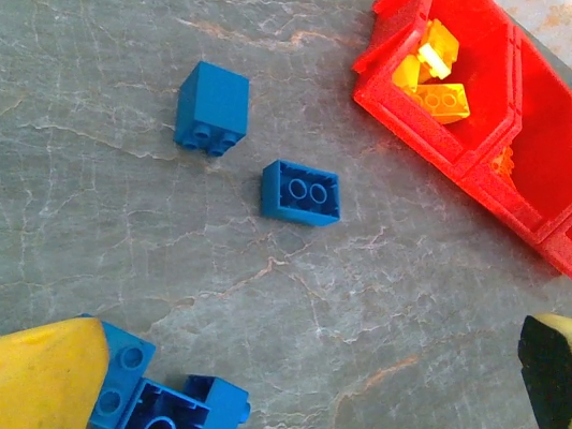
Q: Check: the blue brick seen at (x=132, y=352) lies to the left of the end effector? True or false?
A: true
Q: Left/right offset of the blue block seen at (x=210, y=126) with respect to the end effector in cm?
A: 5.5 centimetres left
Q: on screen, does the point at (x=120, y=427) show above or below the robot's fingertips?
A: below
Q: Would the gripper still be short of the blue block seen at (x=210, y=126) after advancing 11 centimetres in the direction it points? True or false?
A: true
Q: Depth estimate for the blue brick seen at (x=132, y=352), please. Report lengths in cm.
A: 16.6 centimetres
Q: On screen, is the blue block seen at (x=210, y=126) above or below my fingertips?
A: above
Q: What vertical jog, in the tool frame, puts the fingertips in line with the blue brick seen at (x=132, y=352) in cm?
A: 6.1 centimetres down
